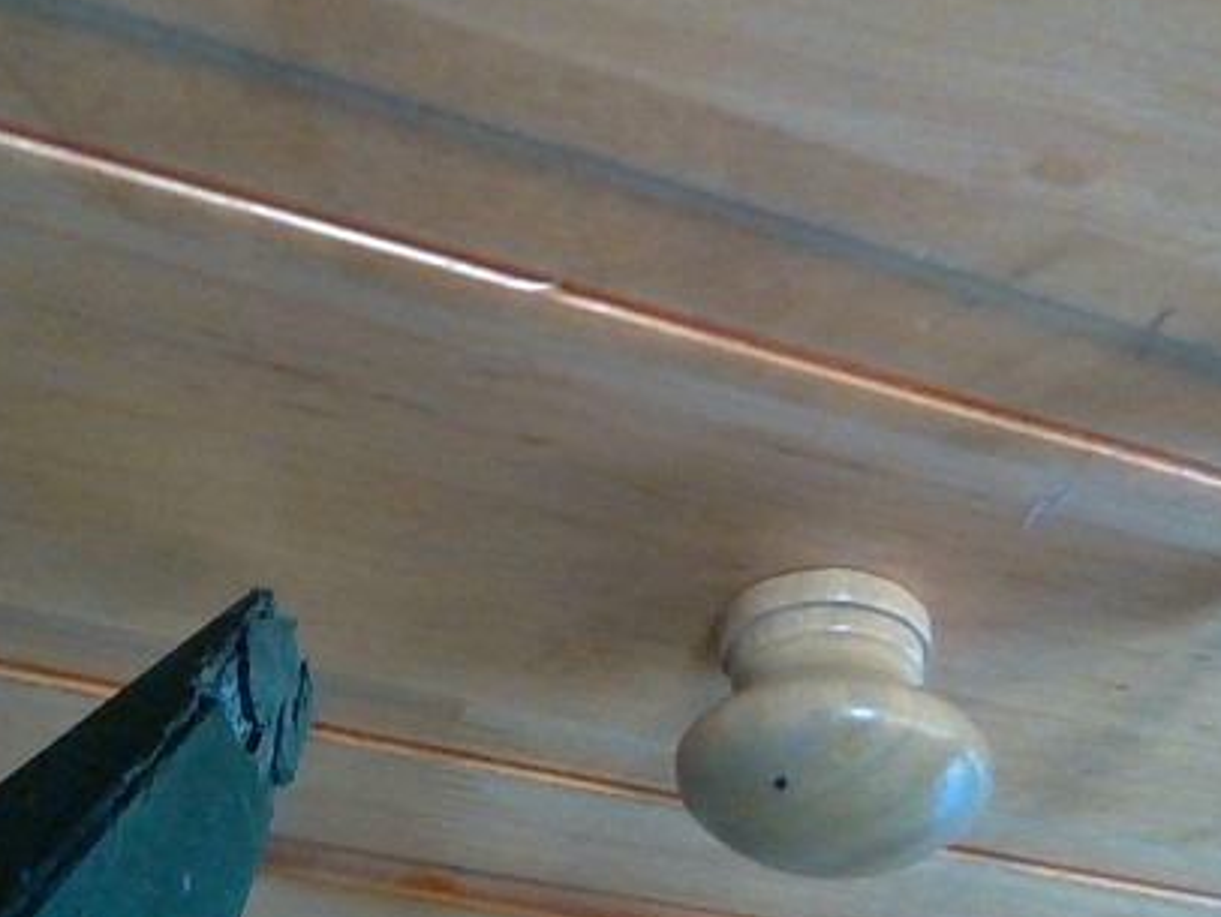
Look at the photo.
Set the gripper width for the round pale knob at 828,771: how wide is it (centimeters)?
2.1 centimeters

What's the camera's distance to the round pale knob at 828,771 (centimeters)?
9.1 centimeters

